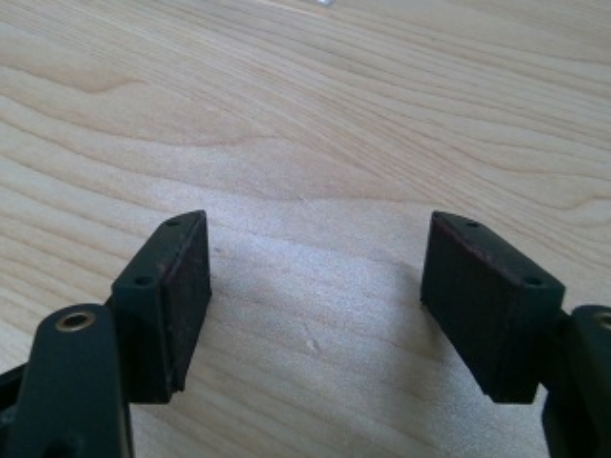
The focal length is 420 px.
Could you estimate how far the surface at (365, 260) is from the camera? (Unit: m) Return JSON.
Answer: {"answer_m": 0.117}
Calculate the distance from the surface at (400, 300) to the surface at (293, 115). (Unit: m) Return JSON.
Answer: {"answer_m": 0.071}
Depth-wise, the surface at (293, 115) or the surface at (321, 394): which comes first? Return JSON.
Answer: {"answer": "surface at (321, 394)"}
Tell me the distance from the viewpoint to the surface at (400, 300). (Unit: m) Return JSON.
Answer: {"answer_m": 0.112}
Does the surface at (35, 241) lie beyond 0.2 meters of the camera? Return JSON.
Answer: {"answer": false}
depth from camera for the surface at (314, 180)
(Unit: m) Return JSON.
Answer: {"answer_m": 0.129}
